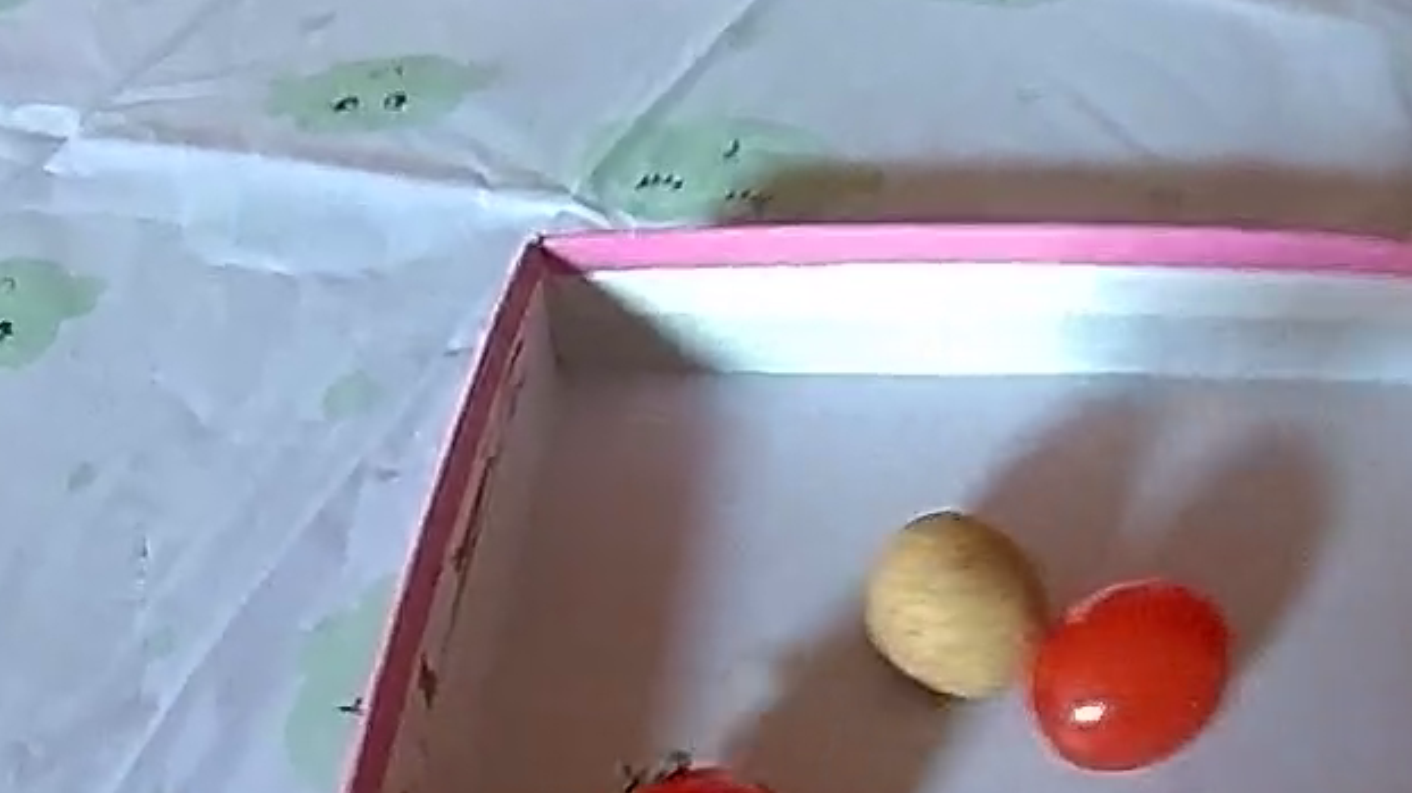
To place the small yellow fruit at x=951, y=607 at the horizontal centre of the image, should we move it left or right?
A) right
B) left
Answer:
B
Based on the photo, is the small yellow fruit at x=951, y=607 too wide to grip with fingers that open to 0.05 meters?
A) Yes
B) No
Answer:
B
